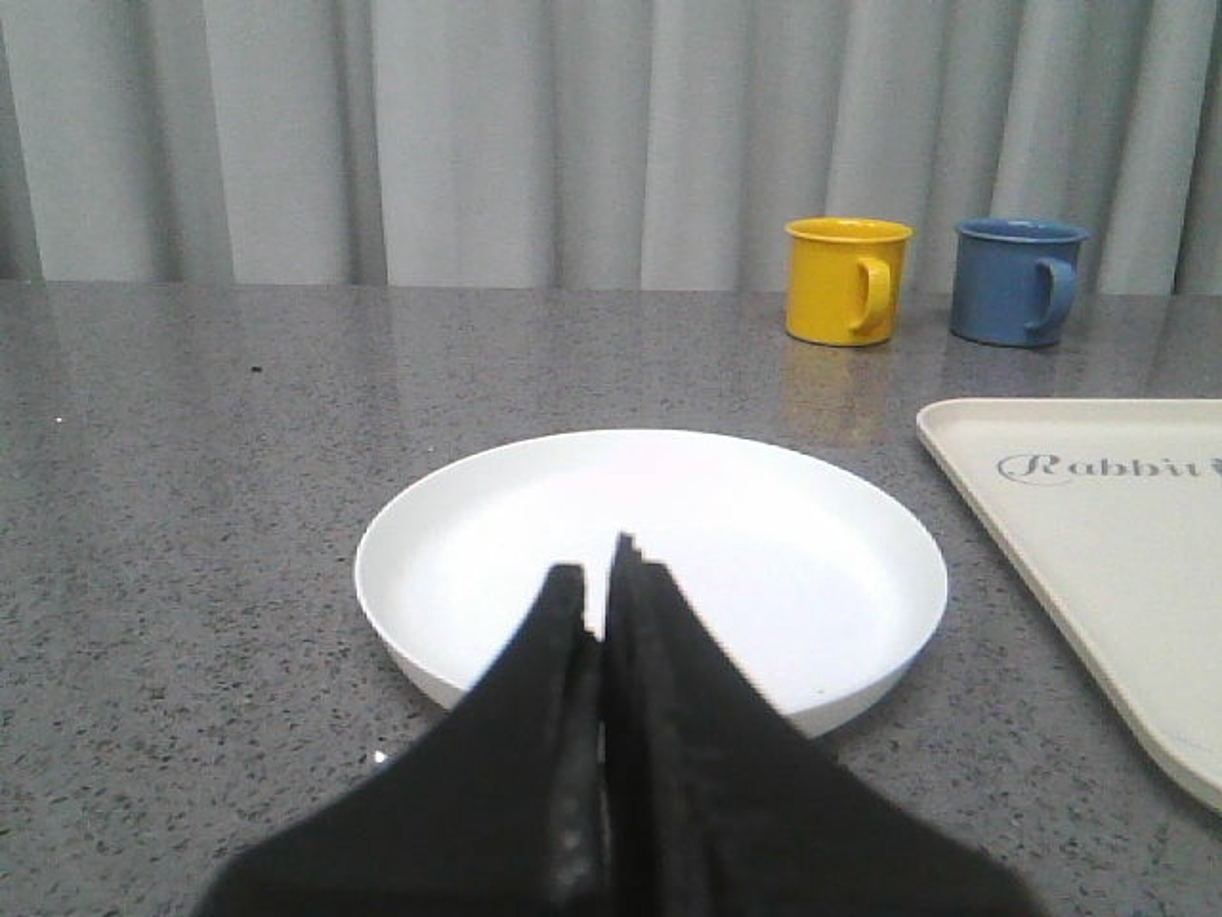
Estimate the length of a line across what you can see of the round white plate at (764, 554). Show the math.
Actual size ≈ 17.8 cm
Opposite edges: (358, 553), (946, 599)
Apparent size = √((946 - 358)² + (599 - 553)²) = 590 px
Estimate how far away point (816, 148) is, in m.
0.703
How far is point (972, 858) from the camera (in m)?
0.062
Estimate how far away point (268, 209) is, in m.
0.708
